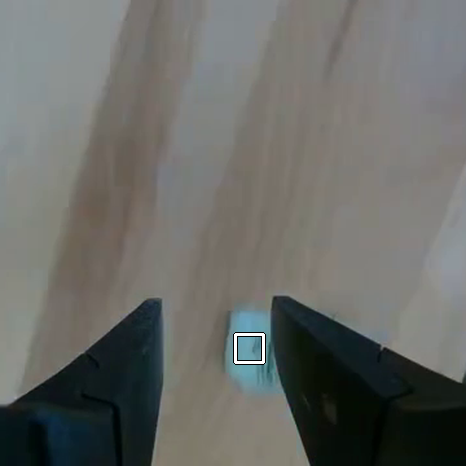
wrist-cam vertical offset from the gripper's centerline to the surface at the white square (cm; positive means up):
-3.8
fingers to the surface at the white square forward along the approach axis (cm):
3.8
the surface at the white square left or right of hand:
right
